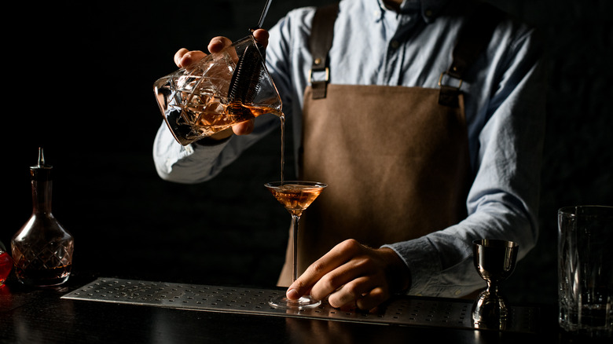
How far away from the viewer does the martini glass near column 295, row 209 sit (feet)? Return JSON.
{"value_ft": 4.2}
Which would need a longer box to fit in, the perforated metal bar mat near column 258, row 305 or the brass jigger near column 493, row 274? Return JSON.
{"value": "perforated metal bar mat"}
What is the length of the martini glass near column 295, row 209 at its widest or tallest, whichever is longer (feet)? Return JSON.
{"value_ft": 0.5}
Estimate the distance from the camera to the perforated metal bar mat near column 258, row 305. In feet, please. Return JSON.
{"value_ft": 3.9}
